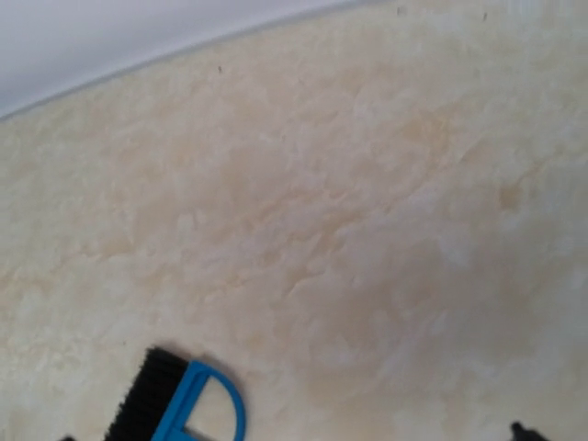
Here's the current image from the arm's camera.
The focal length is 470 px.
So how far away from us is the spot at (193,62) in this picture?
about 43.2 cm

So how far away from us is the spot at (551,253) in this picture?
about 25.1 cm

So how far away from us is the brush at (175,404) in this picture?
about 25.7 cm

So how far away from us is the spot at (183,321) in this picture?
about 29.0 cm

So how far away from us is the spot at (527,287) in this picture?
about 24.5 cm

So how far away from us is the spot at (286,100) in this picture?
about 37.0 cm

